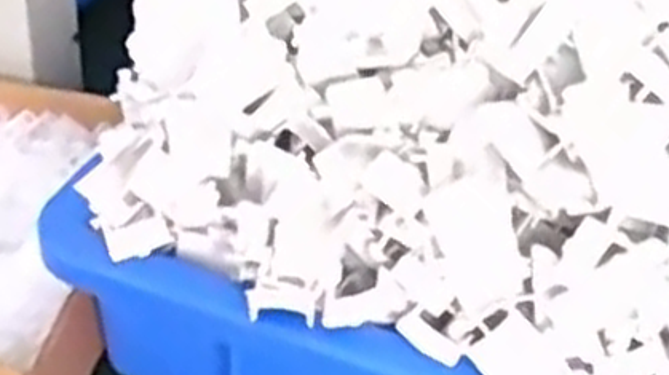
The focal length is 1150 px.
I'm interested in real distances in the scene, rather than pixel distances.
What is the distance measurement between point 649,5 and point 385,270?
0.123 m

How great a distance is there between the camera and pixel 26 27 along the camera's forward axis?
513 mm

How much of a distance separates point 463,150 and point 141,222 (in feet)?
0.365

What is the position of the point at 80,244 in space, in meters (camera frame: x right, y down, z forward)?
(-0.088, 0.020, 0.396)

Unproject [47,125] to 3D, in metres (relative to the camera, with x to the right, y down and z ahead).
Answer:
(-0.129, -0.028, 0.515)

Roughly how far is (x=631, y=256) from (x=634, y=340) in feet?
0.085

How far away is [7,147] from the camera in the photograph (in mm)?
507

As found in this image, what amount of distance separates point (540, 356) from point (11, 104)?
0.283 m

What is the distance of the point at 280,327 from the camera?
1.209ft

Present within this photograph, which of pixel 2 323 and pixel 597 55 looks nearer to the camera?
pixel 597 55

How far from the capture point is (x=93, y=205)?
39.4 cm

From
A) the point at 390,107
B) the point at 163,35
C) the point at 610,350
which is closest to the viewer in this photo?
the point at 610,350

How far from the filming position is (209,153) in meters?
0.392

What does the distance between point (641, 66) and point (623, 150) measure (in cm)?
2.7

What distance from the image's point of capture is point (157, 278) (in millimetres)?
390

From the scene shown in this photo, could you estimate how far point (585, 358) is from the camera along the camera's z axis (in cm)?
34.9

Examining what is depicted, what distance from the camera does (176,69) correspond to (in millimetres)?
426

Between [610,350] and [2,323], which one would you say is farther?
[2,323]

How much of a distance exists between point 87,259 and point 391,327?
4.30 inches

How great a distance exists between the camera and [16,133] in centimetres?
51.4

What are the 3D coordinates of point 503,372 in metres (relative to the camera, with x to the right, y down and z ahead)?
(0.051, 0.056, 0.350)

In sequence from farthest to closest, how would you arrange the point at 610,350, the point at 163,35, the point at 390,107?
the point at 163,35 → the point at 390,107 → the point at 610,350

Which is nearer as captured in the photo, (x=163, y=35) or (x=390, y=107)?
(x=390, y=107)
